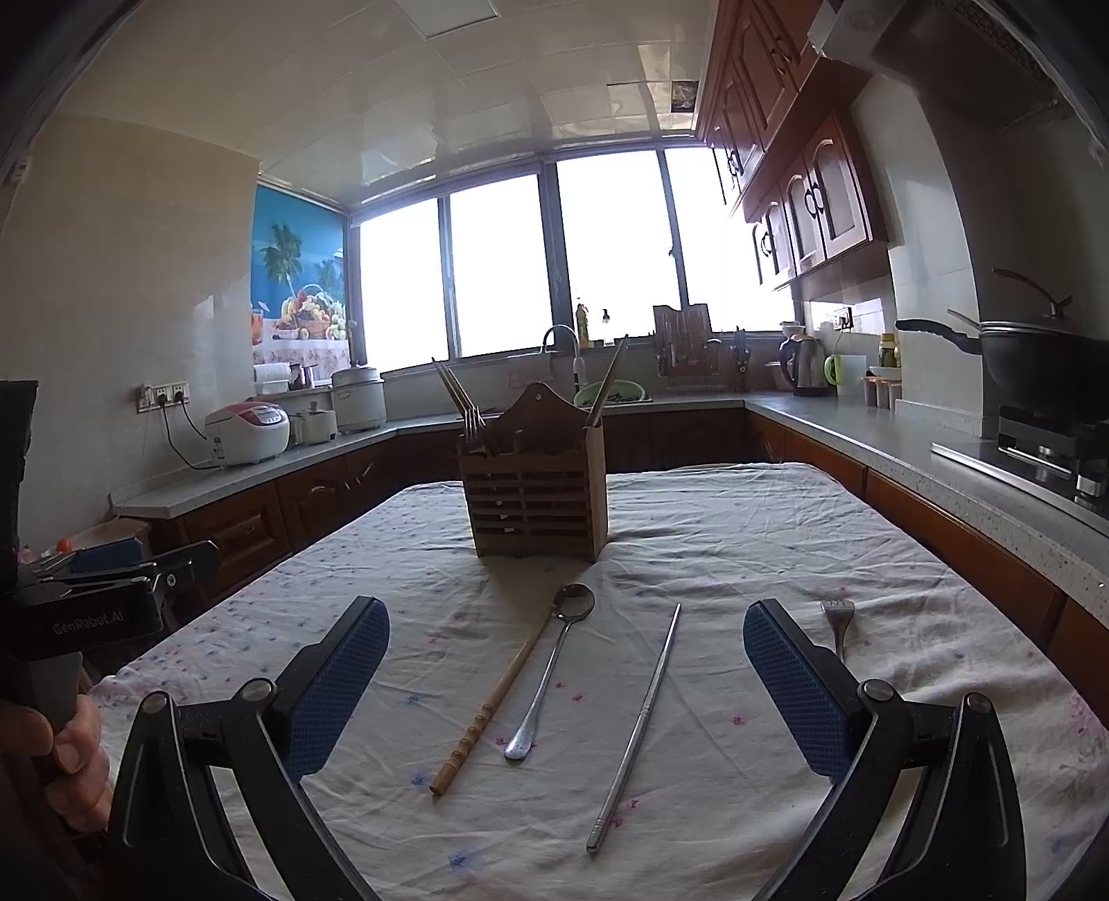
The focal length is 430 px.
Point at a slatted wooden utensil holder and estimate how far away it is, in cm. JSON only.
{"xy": [540, 495], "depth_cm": 43.5}
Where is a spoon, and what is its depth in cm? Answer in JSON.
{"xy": [575, 601], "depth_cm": 33.6}
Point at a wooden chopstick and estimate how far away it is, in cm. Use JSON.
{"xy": [448, 771], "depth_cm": 17.8}
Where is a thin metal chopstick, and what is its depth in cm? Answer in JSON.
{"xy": [660, 667], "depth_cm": 25.7}
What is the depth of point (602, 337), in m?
2.075
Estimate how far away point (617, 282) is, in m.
2.128
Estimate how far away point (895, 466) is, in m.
0.469
